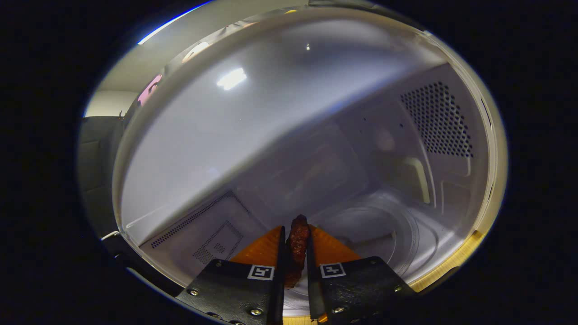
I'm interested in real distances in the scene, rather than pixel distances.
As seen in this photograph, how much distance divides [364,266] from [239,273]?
0.071 meters

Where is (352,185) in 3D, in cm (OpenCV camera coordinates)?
(10.5, 3.6, 24.8)

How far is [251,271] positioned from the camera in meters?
0.060

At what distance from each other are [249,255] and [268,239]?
0.092ft

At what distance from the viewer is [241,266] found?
0.064 metres

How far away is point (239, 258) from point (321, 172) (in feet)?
0.660

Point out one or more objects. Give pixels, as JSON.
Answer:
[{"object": "back wall", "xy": [307, 176]}]

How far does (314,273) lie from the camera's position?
2.51 inches

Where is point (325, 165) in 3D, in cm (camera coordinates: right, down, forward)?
(5.5, -0.6, 24.5)

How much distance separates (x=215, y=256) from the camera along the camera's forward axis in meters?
0.134

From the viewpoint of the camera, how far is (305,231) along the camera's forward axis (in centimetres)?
11.9

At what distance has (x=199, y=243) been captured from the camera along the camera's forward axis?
127 mm

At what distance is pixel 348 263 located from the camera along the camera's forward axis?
0.216 feet

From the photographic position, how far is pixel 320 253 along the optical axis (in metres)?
0.086
